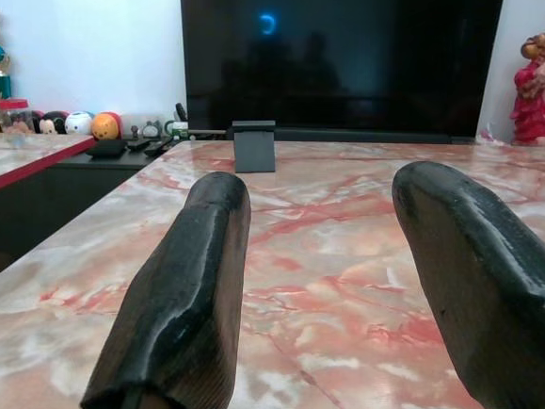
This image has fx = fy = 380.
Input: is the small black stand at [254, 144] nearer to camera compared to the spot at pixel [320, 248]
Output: No.
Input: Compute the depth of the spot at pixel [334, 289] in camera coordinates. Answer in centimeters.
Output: 31.1 centimeters.
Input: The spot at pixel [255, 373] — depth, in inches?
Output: 9.1 inches.
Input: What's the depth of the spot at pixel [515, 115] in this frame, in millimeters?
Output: 1324 millimeters.
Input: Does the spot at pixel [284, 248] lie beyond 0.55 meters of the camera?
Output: No.
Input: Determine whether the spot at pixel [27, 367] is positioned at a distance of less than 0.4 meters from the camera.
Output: Yes.
